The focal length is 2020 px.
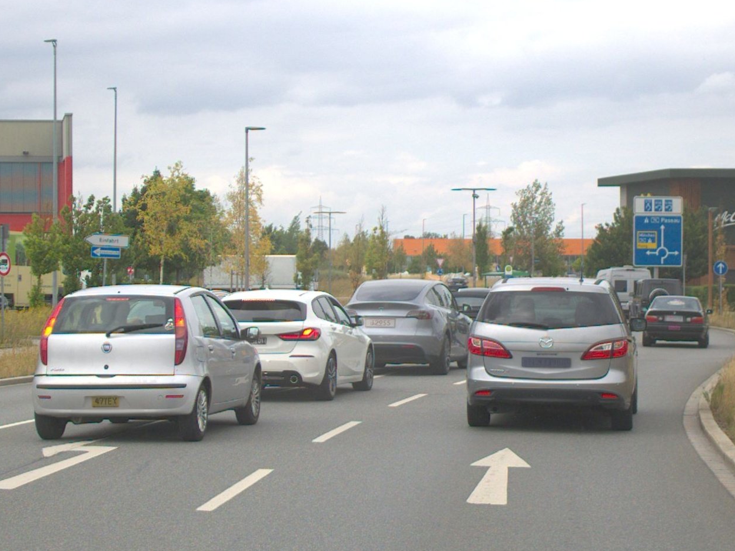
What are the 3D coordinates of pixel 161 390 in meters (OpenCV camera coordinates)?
(-1.88, 1.04, 18.36)

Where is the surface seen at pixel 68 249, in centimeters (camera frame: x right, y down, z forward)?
(-1082, -92, 7266)

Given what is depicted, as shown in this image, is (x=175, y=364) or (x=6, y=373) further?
(x=6, y=373)

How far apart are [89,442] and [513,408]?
452cm

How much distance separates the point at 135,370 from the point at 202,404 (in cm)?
69

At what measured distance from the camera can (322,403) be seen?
25.4 meters

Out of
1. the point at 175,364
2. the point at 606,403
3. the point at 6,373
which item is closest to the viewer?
the point at 175,364

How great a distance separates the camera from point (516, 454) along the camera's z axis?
1817 centimetres

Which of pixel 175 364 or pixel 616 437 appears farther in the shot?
pixel 616 437

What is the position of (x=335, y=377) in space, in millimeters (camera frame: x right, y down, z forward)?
(-410, 1282, 25540)

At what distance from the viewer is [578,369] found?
2035cm

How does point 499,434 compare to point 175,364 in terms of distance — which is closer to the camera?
point 175,364

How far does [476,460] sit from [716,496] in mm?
3136

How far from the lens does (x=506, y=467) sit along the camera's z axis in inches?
669

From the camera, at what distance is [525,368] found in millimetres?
20454

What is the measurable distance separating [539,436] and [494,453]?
2393 millimetres

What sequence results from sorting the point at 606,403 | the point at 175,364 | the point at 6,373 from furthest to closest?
the point at 6,373
the point at 606,403
the point at 175,364

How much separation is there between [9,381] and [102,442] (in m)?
13.6

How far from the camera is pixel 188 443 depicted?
1875 cm

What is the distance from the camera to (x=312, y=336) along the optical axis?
83.7ft

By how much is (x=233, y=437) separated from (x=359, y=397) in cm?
742

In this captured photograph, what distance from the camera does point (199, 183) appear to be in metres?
66.3

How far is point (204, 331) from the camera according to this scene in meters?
18.6
